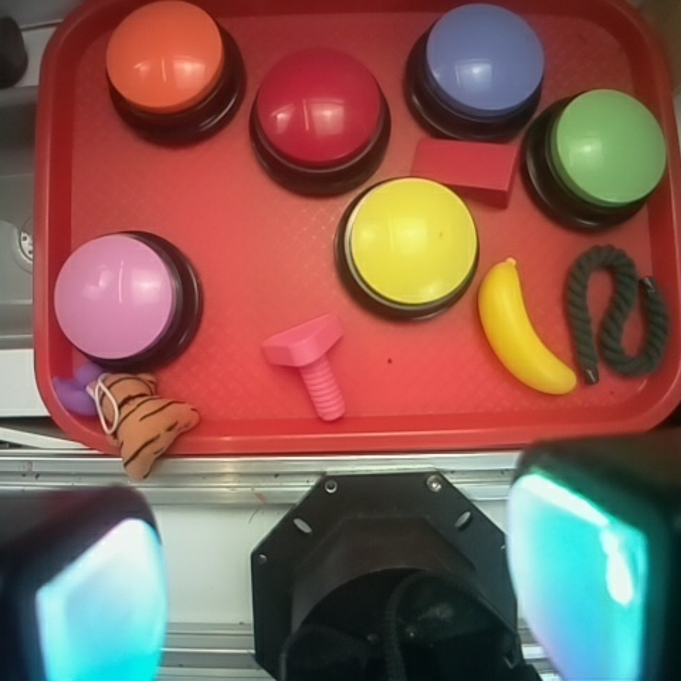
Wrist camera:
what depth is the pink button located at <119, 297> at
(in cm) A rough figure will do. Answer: 26
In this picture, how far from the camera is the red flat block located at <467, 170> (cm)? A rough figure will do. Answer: 28
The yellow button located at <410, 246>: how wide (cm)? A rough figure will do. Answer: 8
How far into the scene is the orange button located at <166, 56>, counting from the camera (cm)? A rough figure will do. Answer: 26
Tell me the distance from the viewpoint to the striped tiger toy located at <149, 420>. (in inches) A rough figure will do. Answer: 10
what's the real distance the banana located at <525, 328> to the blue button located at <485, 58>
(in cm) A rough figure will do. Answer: 16
